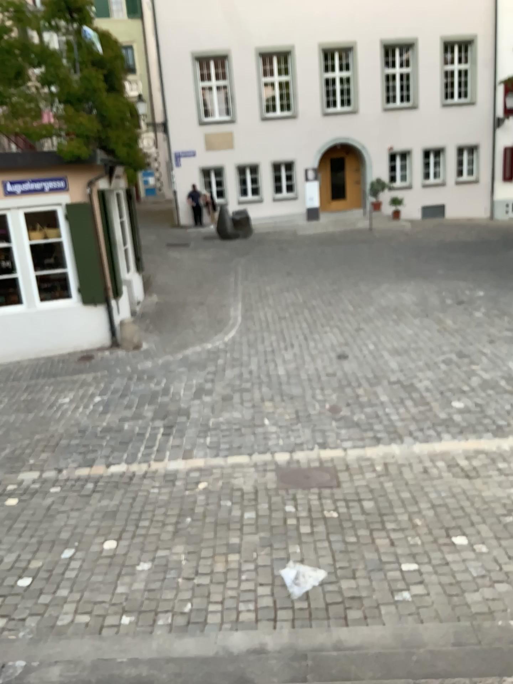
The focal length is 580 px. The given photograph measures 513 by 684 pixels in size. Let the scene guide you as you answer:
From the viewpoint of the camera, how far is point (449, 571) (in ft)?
12.7

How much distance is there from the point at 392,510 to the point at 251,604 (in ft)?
4.81

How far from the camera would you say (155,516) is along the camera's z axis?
4738 mm

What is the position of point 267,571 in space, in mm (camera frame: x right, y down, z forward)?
(66, 1596, 3977)

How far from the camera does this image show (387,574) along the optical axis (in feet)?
12.8

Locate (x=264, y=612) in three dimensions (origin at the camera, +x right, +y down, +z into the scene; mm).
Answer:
(43, 1691, 3592)

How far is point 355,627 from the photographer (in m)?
3.32

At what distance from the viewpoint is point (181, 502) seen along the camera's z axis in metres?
4.88

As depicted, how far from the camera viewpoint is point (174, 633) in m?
3.38

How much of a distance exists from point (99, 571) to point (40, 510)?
109cm

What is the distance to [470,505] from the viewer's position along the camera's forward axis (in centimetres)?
455

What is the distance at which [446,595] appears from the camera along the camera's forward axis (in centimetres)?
365

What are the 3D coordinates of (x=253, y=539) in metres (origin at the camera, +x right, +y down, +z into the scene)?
(-0.03, 1.51, 4.36)

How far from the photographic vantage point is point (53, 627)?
3496mm
